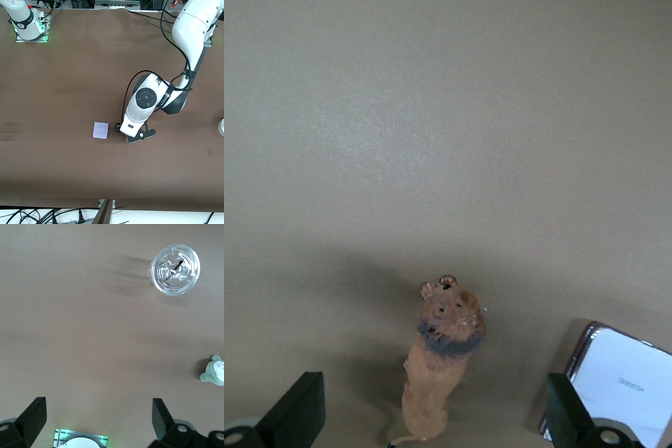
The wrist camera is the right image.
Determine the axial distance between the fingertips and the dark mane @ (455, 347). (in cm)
1.8 centimeters.
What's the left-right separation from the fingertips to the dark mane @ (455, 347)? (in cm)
0.8 centimeters to the right.
